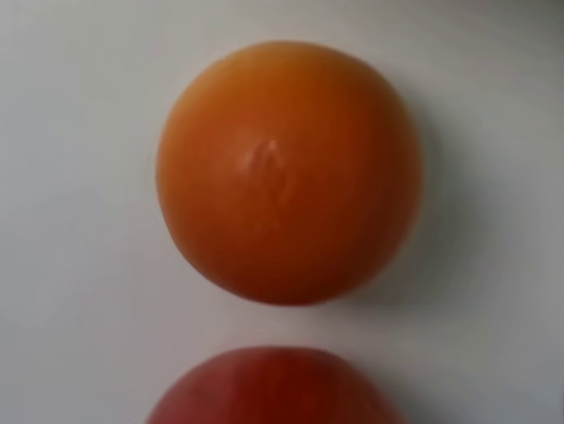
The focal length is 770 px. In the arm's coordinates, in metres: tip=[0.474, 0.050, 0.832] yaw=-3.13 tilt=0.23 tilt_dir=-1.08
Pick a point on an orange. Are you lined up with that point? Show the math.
Orange: pixel (288, 170)
Going straight down, the gripper lands at: (276, 210)
Offset right in the image ≈ 0.002 m
Offset up in the image ≈ 0.009 m
Image right, in the arm's axes = (cos(yaw), sin(yaw)) = (cos(-3.13), sin(-3.13)) = (-1.000, -0.012)
Image up, in the arm's axes = (-sin(yaw), cos(yaw)) = (0.012, -1.000)
Move = offset right · image right + offset up · image up = 0.002 · (-1.000, -0.012) + 0.009 · (0.012, -1.000) = (-0.002, -0.009) m
New position = tip + move = (0.474, 0.050) + (-0.002, -0.009) = (0.472, 0.041) m
Length of the move = √((-0.002)² + (-0.009)²) = 0.009 m
Lined up (within 0.02 m)? 0.009 < 0.02, so yes
